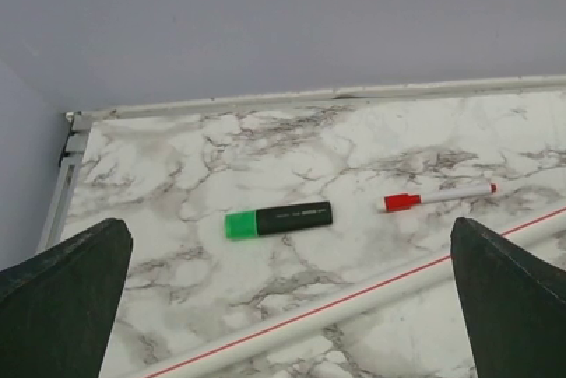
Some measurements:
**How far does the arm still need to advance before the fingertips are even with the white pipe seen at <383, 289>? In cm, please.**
Close to 14.7 cm.

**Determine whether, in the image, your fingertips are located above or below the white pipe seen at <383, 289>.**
In the image, the fingertips are above the white pipe seen at <383, 289>.

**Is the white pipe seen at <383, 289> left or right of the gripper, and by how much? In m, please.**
Probably 0.068 m to the right.

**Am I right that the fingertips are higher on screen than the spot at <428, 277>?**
Yes.

